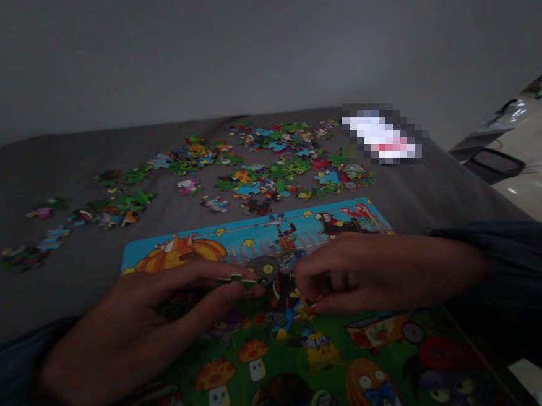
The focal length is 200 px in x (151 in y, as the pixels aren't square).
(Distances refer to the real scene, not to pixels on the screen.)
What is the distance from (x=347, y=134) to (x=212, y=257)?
0.36 m

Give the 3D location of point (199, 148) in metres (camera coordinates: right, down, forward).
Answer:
(-0.111, -0.115, 0.322)

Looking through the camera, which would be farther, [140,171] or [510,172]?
[510,172]

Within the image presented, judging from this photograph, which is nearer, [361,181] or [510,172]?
[361,181]

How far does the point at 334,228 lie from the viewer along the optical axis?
23.7cm

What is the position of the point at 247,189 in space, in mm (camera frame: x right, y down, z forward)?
(-31, -25, 275)

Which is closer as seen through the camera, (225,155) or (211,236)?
(211,236)

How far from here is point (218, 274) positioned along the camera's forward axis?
0.14m

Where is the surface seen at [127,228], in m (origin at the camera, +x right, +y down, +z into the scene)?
(-0.167, 0.039, 0.250)

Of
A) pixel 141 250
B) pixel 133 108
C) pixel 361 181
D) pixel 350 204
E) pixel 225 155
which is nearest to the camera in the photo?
pixel 141 250

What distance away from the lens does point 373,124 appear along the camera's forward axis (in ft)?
1.12

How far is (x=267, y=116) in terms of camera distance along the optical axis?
380mm

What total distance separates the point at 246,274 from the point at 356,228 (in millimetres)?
154

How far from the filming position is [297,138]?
33.9cm

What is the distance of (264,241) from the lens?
0.23 m

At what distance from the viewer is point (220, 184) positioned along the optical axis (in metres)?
0.28

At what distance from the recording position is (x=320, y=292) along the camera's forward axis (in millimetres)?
171

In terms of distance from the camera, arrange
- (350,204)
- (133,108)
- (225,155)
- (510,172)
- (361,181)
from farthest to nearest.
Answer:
(510,172) → (133,108) → (225,155) → (361,181) → (350,204)

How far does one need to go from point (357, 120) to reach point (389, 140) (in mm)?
83

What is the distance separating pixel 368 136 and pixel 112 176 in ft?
1.35

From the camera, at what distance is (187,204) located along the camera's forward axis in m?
0.26

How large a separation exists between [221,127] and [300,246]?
0.30m

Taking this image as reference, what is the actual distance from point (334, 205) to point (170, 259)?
0.21 metres
